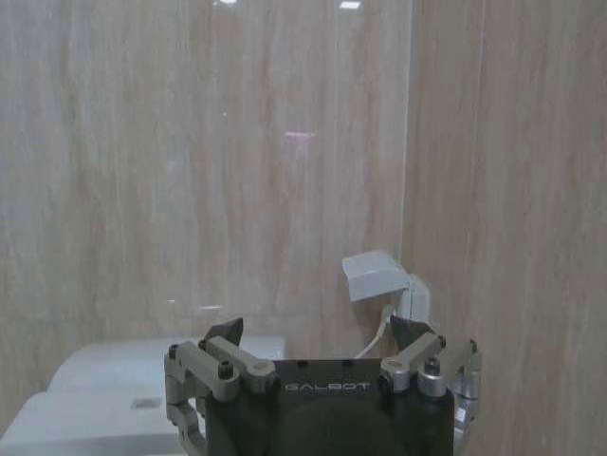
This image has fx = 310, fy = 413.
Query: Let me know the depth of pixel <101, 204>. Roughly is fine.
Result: 26 inches
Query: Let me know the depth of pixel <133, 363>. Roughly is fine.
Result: 22 inches
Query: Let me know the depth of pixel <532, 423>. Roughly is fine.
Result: 14 inches
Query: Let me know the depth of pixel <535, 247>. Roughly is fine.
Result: 14 inches
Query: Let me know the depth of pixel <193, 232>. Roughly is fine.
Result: 27 inches
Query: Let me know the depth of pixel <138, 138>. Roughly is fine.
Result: 26 inches
